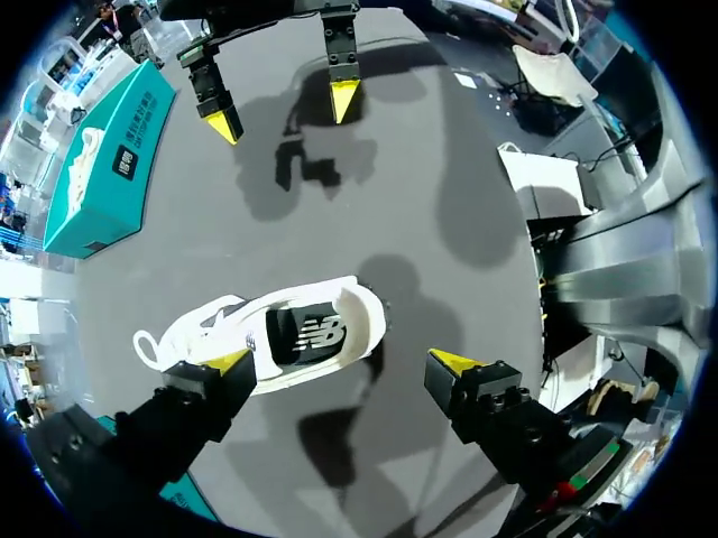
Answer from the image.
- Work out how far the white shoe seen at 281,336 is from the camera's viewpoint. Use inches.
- Approx. 8.8 inches.
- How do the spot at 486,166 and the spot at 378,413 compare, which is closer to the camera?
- The spot at 378,413.
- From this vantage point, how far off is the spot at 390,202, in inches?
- Approx. 11.2 inches.
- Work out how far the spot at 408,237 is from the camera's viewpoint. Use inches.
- Approx. 11.0 inches.
